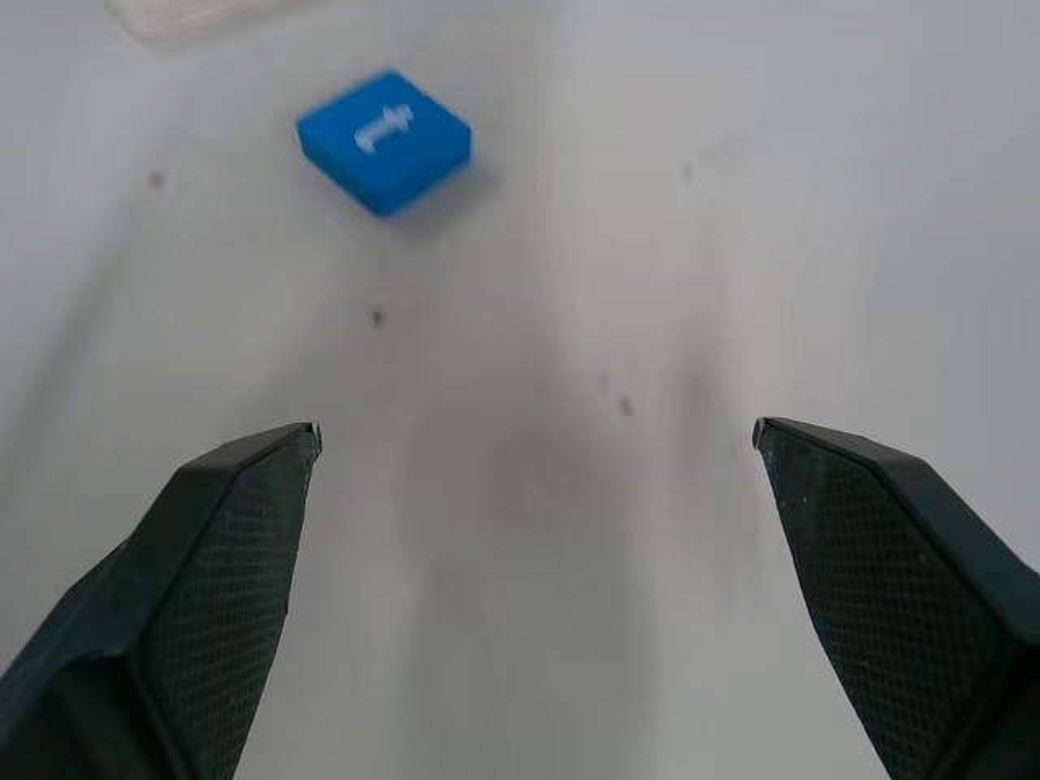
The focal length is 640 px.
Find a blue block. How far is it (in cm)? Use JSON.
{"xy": [384, 138], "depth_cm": 16.9}
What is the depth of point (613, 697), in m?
0.122
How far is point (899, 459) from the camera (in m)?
0.076
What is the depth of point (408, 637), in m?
0.122
